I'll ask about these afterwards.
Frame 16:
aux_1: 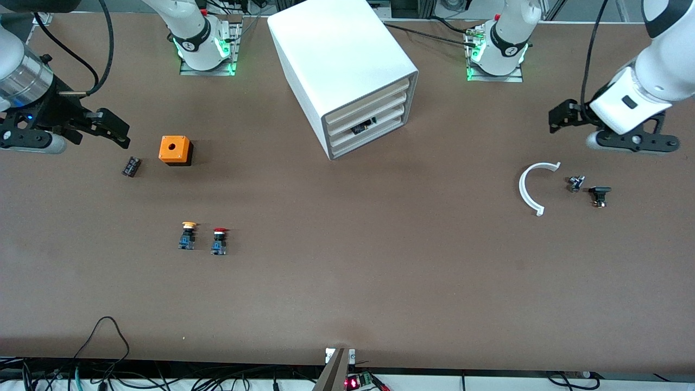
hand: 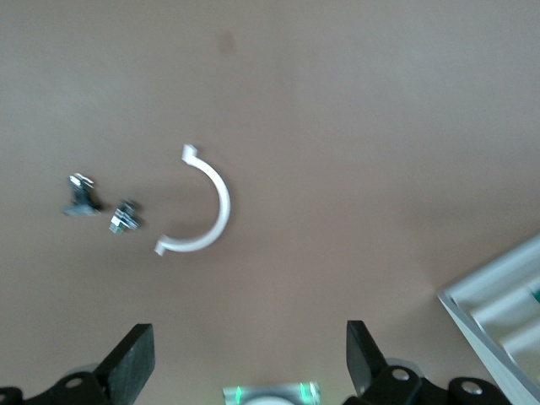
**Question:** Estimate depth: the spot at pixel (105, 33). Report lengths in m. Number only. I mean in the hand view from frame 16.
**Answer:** 0.49

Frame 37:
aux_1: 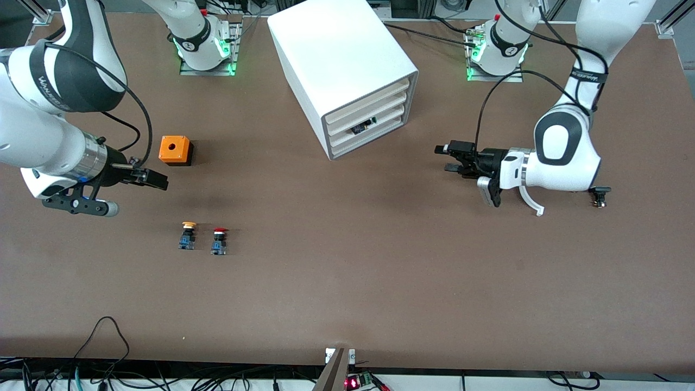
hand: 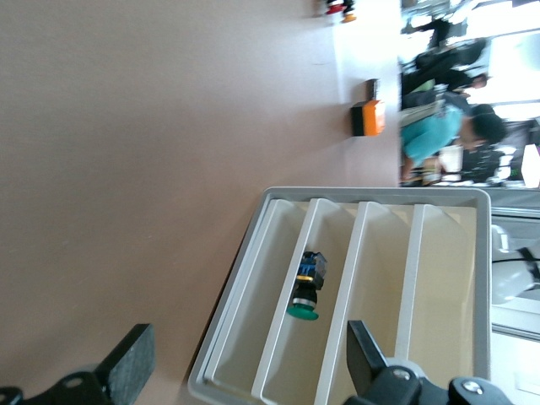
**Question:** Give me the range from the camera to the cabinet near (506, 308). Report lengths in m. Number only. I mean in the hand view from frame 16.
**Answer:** 0.50

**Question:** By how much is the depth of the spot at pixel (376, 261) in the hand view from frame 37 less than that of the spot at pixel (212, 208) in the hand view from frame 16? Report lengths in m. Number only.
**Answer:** 0.13

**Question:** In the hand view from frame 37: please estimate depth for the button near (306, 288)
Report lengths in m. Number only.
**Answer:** 0.39

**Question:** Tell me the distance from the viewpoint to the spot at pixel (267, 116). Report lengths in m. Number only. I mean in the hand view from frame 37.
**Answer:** 0.49

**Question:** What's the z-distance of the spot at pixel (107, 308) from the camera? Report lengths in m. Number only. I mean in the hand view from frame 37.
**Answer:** 0.28

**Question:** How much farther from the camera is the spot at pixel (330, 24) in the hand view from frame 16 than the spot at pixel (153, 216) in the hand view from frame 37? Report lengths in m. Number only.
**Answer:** 0.16

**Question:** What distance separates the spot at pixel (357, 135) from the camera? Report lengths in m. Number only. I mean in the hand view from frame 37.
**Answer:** 0.86

